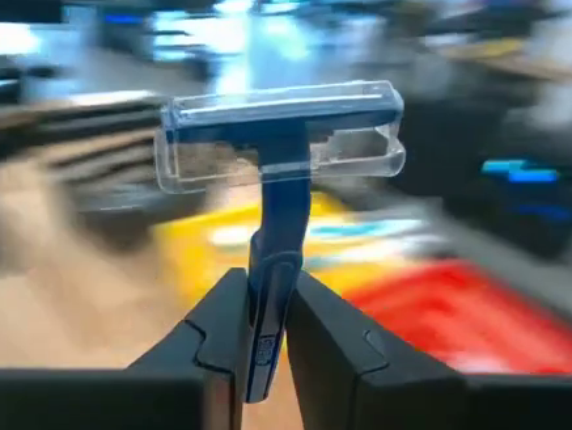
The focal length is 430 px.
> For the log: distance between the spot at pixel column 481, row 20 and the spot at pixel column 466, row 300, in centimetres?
258.4 cm
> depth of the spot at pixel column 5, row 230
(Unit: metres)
0.361 m
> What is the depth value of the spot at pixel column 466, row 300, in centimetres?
34.2 cm
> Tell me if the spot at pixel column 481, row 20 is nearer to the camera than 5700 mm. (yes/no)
yes
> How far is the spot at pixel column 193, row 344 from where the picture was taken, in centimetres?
6.5 cm
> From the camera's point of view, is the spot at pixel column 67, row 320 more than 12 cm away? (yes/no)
yes
